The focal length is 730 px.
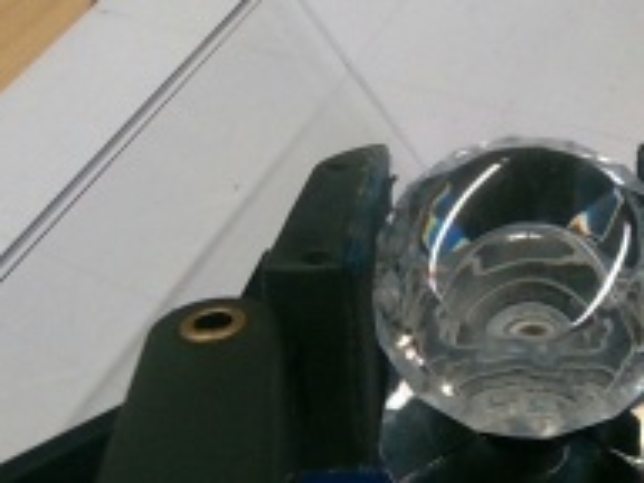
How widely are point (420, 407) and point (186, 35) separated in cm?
28.1

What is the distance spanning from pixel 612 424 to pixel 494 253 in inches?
1.21

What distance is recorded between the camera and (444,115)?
276 millimetres

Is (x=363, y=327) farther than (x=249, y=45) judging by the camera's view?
No

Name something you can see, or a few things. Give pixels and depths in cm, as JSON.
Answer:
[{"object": "faceted crystal knob", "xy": [531, 239], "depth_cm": 9.8}]

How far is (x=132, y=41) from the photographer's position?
359 millimetres

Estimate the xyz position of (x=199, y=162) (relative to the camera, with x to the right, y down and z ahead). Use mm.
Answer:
(-29, -19, 188)

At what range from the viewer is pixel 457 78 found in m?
0.28

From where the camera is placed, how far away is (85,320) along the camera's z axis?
0.578ft

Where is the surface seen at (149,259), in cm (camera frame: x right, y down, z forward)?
(-4.0, 0.5, 18.4)

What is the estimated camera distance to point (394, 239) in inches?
3.83

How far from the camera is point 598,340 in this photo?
0.289ft

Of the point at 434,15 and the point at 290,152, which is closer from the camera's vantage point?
the point at 290,152

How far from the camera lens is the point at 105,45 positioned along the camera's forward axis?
363 mm

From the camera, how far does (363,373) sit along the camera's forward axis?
86 mm

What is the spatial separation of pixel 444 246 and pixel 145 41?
11.34 inches

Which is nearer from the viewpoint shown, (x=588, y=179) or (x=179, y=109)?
(x=588, y=179)

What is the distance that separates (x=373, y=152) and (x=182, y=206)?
8.5cm
